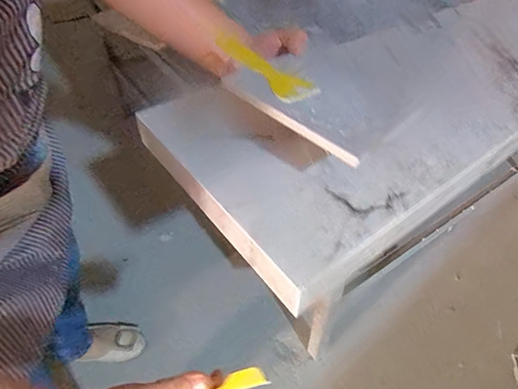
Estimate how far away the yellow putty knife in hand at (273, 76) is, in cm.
37.7
